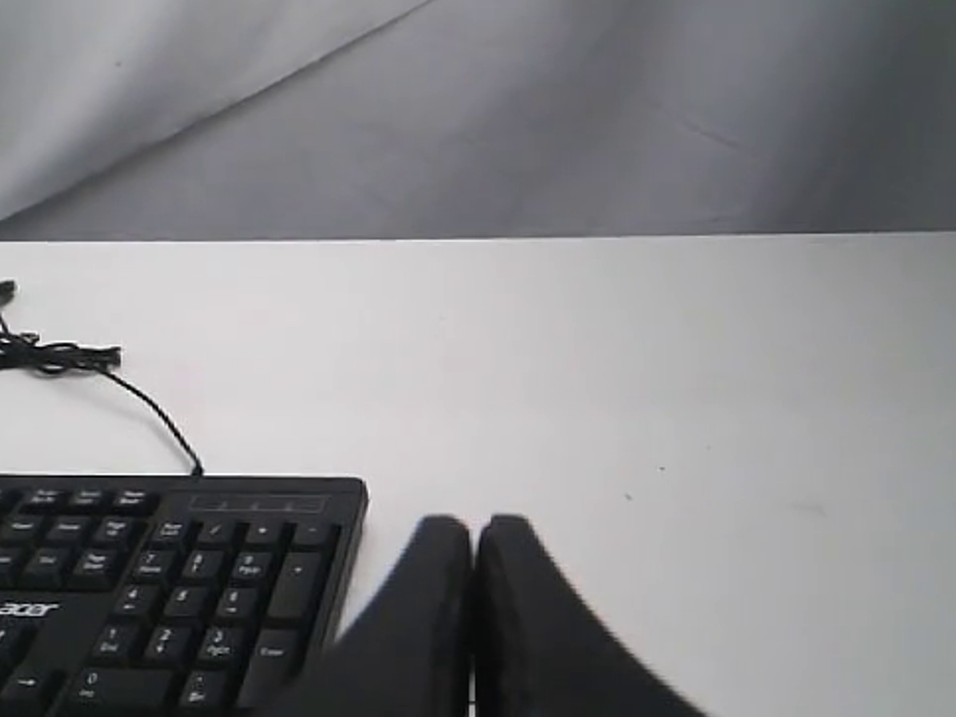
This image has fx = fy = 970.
Query: Compared with the jaws, is the keyboard at <30, 626> on the left or the right?
[A] left [B] right
Result: [A]
Query: What's the depth of the keyboard at <30, 626> in this frame?
[A] 207 cm [B] 115 cm [C] 35 cm [D] 64 cm
Result: [C]
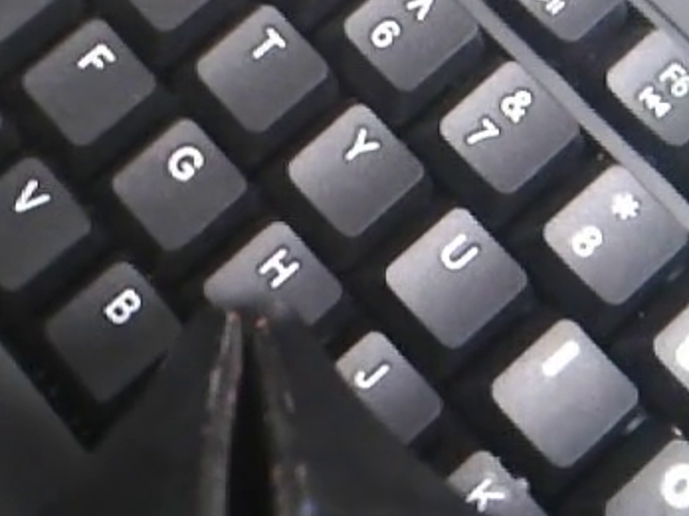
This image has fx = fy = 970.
Query: Compared with the jaws, is the keyboard at <36, 40> on the left or the right?
[A] right [B] left
Result: [B]
Query: What's the depth of the keyboard at <36, 40> in this frame?
[A] 14 cm [B] 6 cm [C] 21 cm [D] 9 cm
Result: [A]
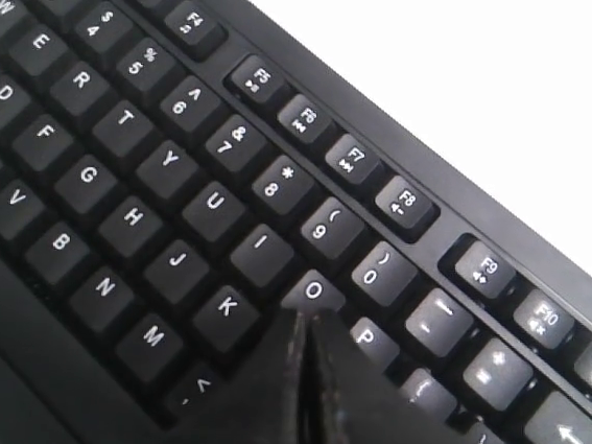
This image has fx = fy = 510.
Query: Compared with the jaws, is the keyboard at <180, 180> on the left or the right?
[A] left [B] right
Result: [A]
Query: What's the depth of the keyboard at <180, 180> in this frame?
[A] 9 cm [B] 5 cm [C] 26 cm [D] 15 cm
Result: [D]
